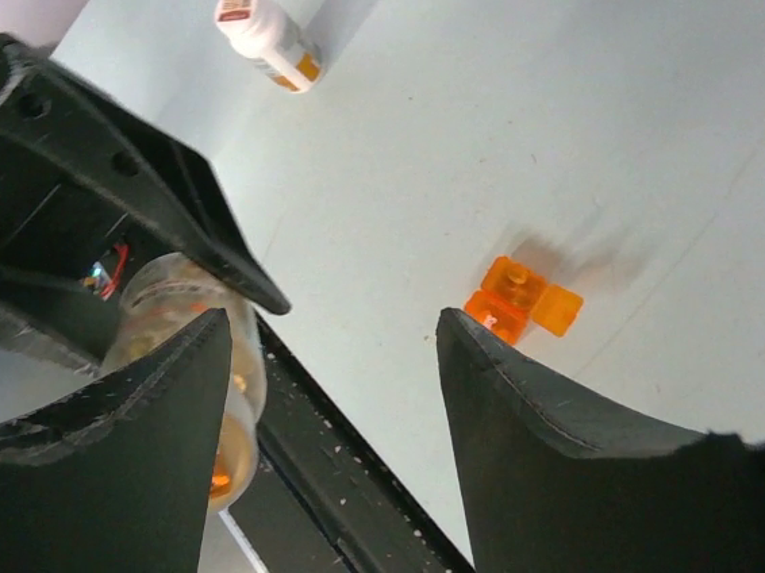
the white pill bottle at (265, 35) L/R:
left
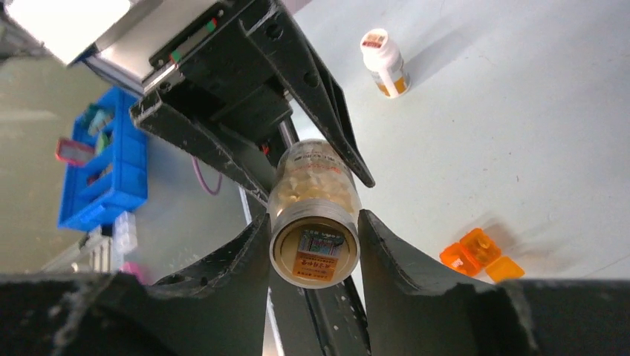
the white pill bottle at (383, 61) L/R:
right
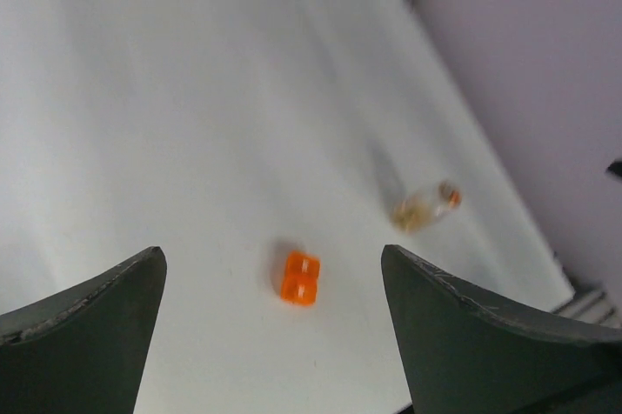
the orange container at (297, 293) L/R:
right
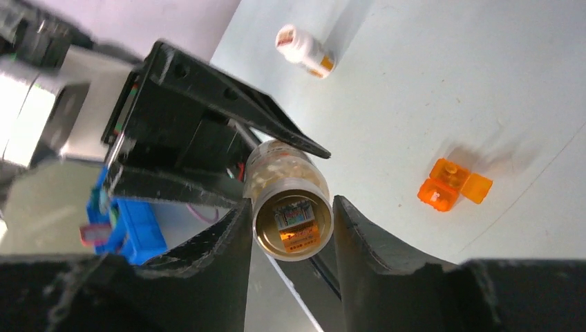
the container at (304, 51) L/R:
right
